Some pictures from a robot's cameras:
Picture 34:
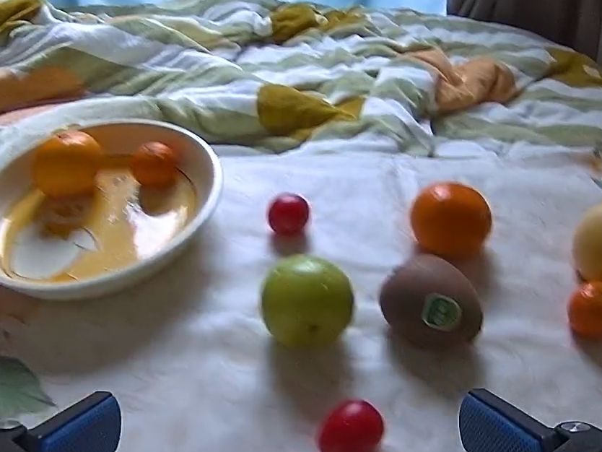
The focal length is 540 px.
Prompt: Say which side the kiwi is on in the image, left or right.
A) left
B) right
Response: B)

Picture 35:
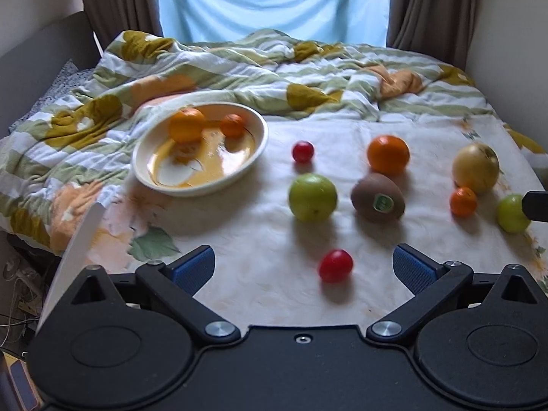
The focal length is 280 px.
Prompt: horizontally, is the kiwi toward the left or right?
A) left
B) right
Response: B)

